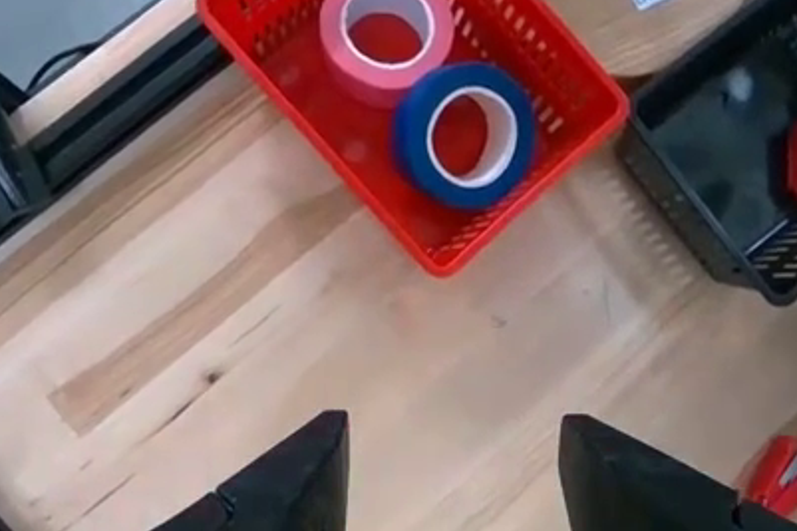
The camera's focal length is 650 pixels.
Prompt: Which way should I jog the tool to line it up with the red basket @ 261,10, left or right?
Response: left

Prompt: how far do I still have to push forward to be even with the black basket @ 702,144
Report lengths in centimetres.
Response: 24.8

Prompt: Hey, is the hand aimed at the blue tape roll @ 472,189 to within about 1 cm? Write 1 for yes and 0 for no.
Response: 0

Prompt: Left of the end effector or right of it, where's the pink tape roll @ 388,78?
Response: left

Prompt: how far ahead along the gripper direction is the pink tape roll @ 388,78
Report lengths in centimetres.
Response: 22.1

